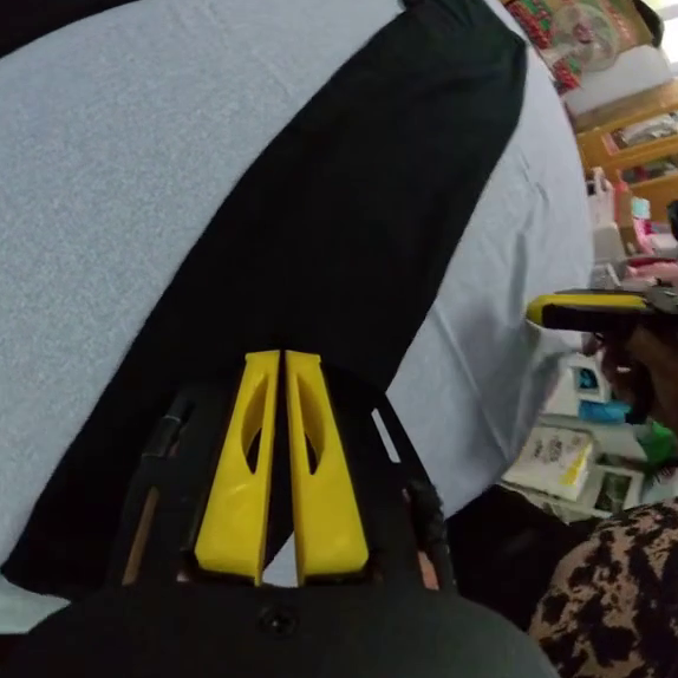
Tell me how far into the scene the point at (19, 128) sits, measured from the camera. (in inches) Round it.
approx. 6 inches

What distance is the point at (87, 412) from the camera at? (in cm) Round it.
approx. 18 centimetres

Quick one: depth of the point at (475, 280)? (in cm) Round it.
approx. 41 centimetres

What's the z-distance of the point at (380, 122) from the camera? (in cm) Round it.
approx. 34 centimetres

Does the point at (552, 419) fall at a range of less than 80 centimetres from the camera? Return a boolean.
false

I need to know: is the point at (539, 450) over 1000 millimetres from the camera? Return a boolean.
true

